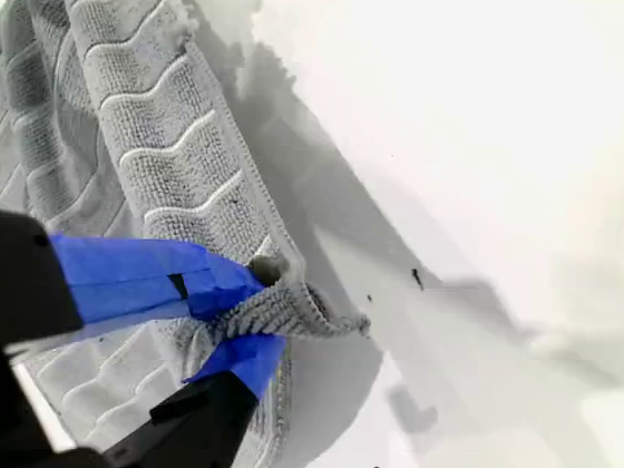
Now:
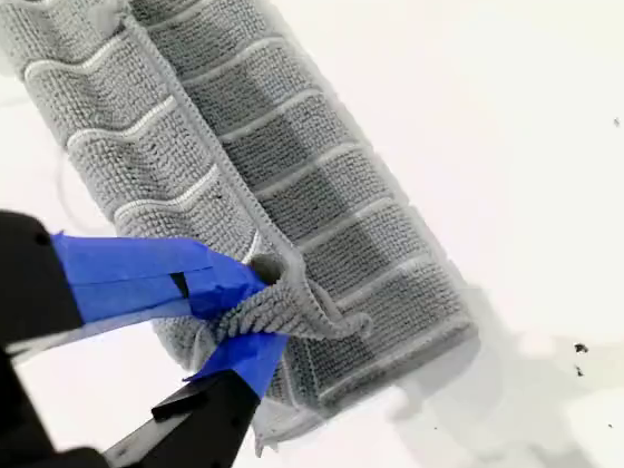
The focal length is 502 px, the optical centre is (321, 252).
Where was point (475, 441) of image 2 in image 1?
out of view
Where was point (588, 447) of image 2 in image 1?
out of view
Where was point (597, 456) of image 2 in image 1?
out of view
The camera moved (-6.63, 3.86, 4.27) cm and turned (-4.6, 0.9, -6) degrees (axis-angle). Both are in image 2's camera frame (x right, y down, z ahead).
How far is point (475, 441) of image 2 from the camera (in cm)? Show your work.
In image 1: out of view, so can't triangulate
Depth ≈ 20.7 cm
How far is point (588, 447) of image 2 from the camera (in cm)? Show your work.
In image 1: out of view, so can't triangulate
Depth ≈ 18.6 cm
